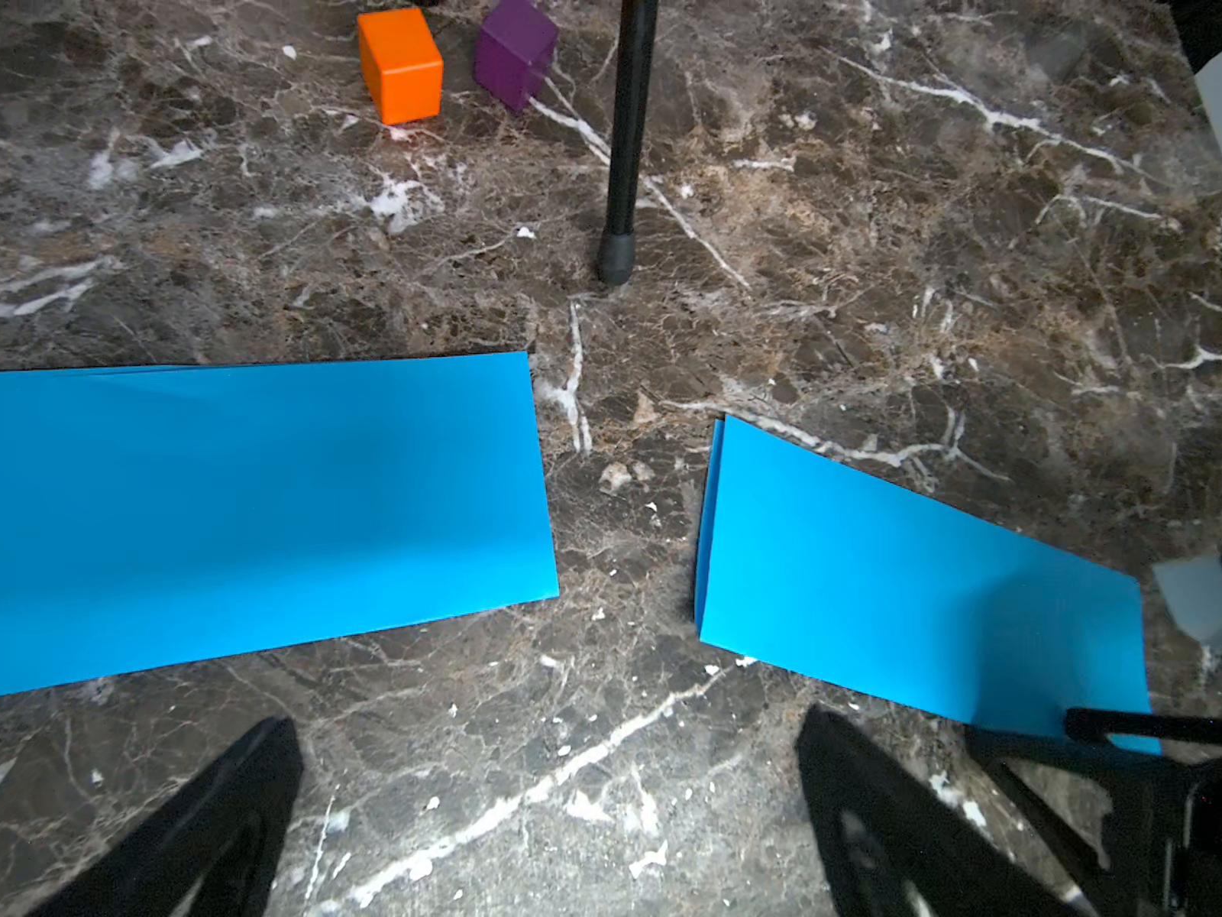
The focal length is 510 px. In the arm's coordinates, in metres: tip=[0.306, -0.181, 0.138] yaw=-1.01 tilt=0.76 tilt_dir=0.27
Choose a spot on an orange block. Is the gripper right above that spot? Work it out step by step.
Orange block: pixel (399, 63)
Where the gripper would land: (461, 654)
Error right in the image: about -0.038 m
Error up in the image: about 0.236 m
Image right, in the arm's axes = (cos(yaw), sin(yaw)) = (cos(-1.01), sin(-1.01)) = (0.532, -0.847)
Image up, in the arm's axes = (-sin(yaw), cos(yaw)) = (0.847, 0.532)
Move = error right * image right + error up * image up = -0.038 * (0.532, -0.847) + 0.236 * (0.847, 0.532) = (0.180, 0.158) m
Target = tip + move = (0.306, -0.181) + (0.180, 0.158) = (0.486, -0.023) m
Distance to move = sqrt(0.180^2 + 0.158^2) = 0.240 m
Lined up (within 0.02 m)? 0.240 >= 0.02, so no
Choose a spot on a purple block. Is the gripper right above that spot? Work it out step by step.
Purple block: pixel (513, 50)
Where the gripper would land: (461, 654)
Error right in the image: about 0.012 m
Error up in the image: about 0.256 m
Image right, in the arm's axes = (cos(yaw), sin(yaw)) = (cos(-1.01), sin(-1.01)) = (0.532, -0.847)
Image up, in the arm's axes = (-sin(yaw), cos(yaw)) = (0.847, 0.532)
Move = error right * image right + error up * image up = 0.012 * (0.532, -0.847) + 0.256 * (0.847, 0.532) = (0.223, 0.126) m
Target = tip + move = (0.306, -0.181) + (0.223, 0.126) = (0.529, -0.055) m
Distance to move = sqrt(0.223^2 + 0.126^2) = 0.256 m
Lined up (within 0.02 m)? 0.256 >= 0.02, so no
